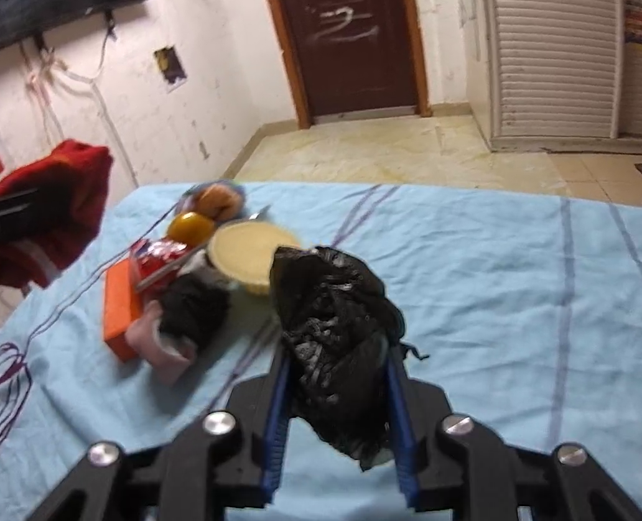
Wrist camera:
* **the spot at (339,385) depth (from camera):** 4.0 inches
* **the spot at (639,152) depth (from camera):** 61.3 inches
* **the spot at (142,508) depth (from camera):** 2.4 inches
